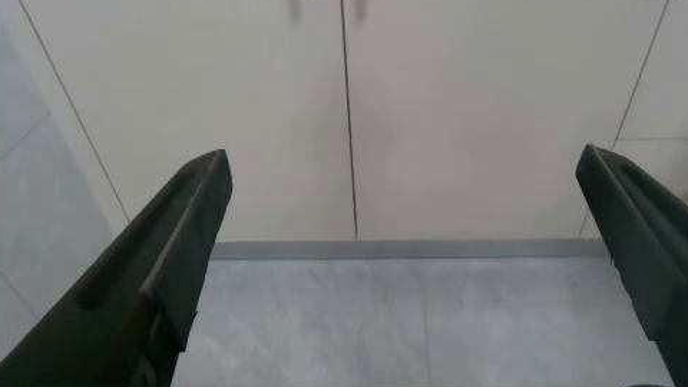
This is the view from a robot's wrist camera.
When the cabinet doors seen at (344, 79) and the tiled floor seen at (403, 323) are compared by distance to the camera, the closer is the cabinet doors.
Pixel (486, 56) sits 620 mm from the camera.
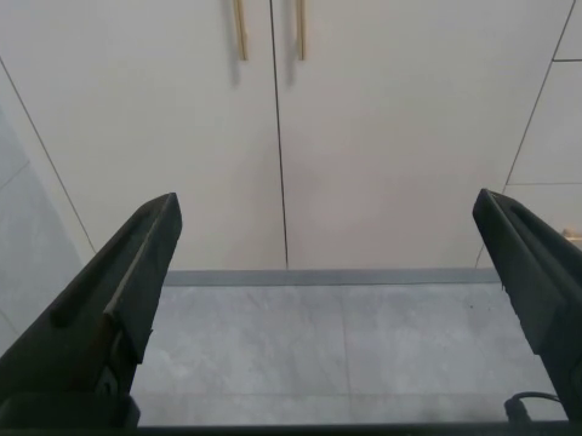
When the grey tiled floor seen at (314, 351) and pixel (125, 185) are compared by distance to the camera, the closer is pixel (125, 185).
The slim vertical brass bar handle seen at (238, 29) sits 536 mm from the camera.
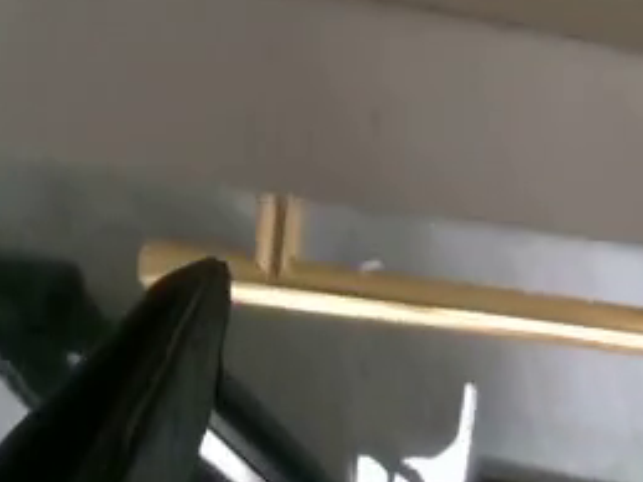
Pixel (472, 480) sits 691 mm from the camera.
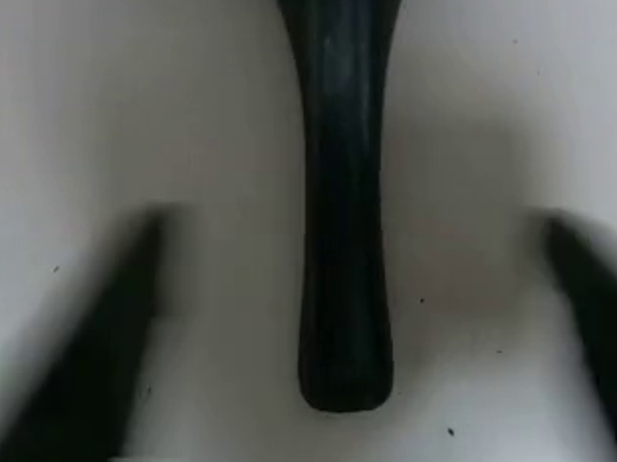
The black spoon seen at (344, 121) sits 144 mm from the camera.
